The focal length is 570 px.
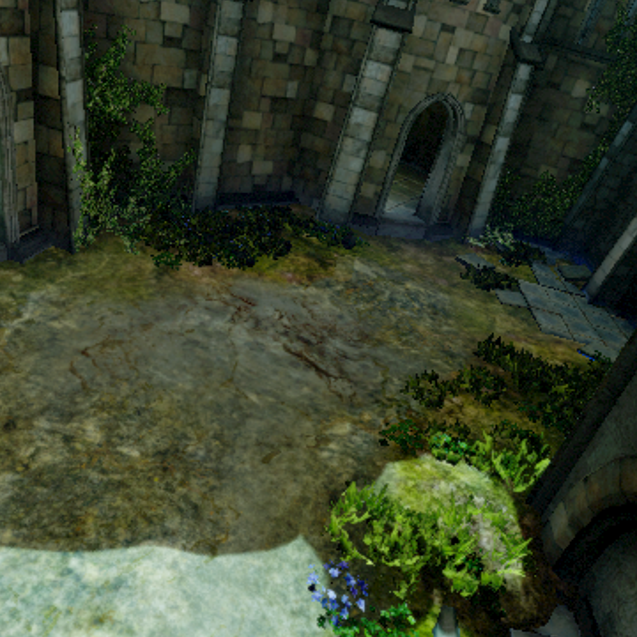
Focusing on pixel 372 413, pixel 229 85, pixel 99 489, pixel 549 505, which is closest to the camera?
pixel 99 489

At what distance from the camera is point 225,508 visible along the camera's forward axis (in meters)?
6.89

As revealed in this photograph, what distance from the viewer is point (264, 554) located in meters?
6.55

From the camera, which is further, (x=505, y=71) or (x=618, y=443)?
(x=505, y=71)

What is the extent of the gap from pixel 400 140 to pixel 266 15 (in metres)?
4.84

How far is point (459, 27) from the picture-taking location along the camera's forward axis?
46.9ft

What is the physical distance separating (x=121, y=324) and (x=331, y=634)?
575 centimetres

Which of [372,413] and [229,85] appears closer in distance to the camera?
[372,413]

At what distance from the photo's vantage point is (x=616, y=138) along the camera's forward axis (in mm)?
17131

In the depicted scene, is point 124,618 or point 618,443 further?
point 618,443

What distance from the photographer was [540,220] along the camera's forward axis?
708 inches

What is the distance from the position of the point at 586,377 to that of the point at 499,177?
27.1 feet

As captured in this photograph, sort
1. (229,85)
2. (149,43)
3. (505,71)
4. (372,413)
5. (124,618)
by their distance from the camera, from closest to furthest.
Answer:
(124,618) → (372,413) → (149,43) → (229,85) → (505,71)

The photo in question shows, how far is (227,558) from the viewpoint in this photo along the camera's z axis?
20.8 feet

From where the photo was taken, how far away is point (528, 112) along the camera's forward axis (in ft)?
56.5

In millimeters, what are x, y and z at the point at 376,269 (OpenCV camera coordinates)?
(1381, -1238, 13972)

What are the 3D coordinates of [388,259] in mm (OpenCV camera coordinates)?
(1804, -1604, 14950)

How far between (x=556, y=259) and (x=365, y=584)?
1415 centimetres

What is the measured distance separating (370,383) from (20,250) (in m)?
6.94

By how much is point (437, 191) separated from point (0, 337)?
12.4 m

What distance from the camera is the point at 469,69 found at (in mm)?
15004

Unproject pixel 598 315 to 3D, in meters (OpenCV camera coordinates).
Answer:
(7.22, -0.13, 15.15)

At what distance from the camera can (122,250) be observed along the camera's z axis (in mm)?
11516
